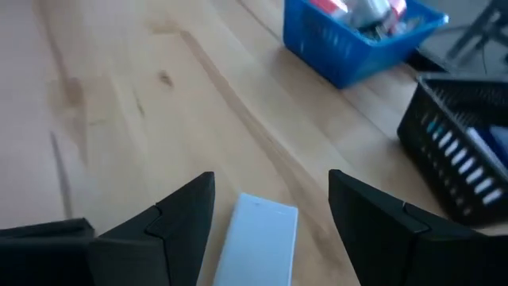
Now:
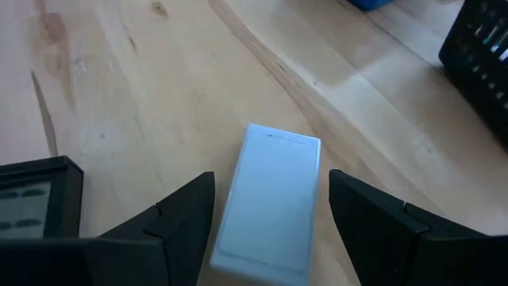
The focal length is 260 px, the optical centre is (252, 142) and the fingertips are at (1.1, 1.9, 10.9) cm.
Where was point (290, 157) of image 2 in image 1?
[273, 225]
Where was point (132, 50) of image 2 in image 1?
[140, 116]
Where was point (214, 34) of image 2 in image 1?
[212, 105]
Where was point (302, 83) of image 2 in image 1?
[285, 152]
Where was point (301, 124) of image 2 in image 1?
[283, 192]
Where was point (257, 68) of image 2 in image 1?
[247, 138]
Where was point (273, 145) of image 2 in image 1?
[260, 212]
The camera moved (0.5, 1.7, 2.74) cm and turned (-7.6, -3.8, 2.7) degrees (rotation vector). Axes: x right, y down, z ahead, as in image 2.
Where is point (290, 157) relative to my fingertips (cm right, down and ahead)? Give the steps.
In image 1: (273, 225)
Lens distortion: small
Without the rotation = (273, 225) rotated by (7.6, 3.8, -2.7) degrees = (293, 187)
Shift in y = 187 - 157 = 30 px
Pixels from centre = 187 - 142 = 45 px
Depth = (focal length × move down - pixels from centre × move ahead) / shift = (260 × 1.7 - 45 × 2.74) / 30 = (442 - 123.3) / 30 = 318.7 / 30 = 10.6 cm
Right of the camera = (x - centre x) × depth / focal length = (290 - 252) × 10.6 / 260 = 1.5 cm
Down from the camera = (y - centre y) × depth / focal length = (157 - 142) × 10.6 / 260 = 0.6 cm
Offset = (right, down, depth) - fingertips = (1.5, 0.6, 10.6) - (1.1, 1.9, 10.9) = (0.4, -1.3, -0.3) cm
Between the fingers? maybe
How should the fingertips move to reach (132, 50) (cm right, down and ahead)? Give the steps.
In image 1: (140, 116)
Lens distortion: small
Without the rotation = (140, 116) rotated by (7.6, 3.8, -2.7) degrees = (156, 87)
Shift in y = 87 - 50 = 37 px
Pixels from centre = 87 - 142 = -55 px
Depth = (focal length × move down - pixels from centre × move ahead) / shift = (260 × 1.7 - (-55) × 2.74) / 37 = (442 - (-150.7)) / 37 = 592.7 / 37 = 16.0 cm
Right of the camera = (x - centre x) × depth / focal length = (132 - 252) × 16.0 / 260 = -7.4 cm
Down from the camera = (y - centre y) × depth / focal length = (50 - 142) × 16.0 / 260 = -5.7 cm
Offset = (right, down, depth) - fingertips = (-7.4, -5.7, 16.0) - (1.1, 1.9, 10.9) = (-8.5, -7.6, 5.1) cm
Between the fingers? no
